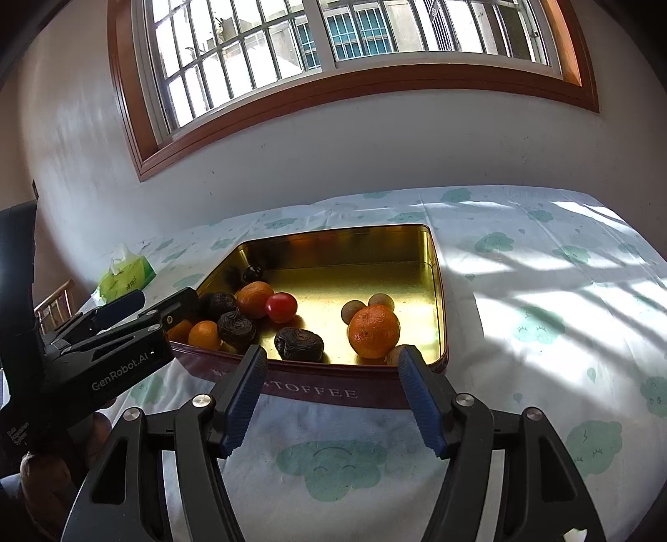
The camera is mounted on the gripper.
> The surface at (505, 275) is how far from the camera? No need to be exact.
0.23 metres
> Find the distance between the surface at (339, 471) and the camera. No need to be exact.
0.13 metres
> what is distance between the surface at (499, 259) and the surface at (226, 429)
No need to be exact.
0.30 metres
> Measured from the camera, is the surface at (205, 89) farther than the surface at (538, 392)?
yes
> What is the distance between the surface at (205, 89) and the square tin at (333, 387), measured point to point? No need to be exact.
1.09 metres
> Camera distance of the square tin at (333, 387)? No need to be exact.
0.15 metres
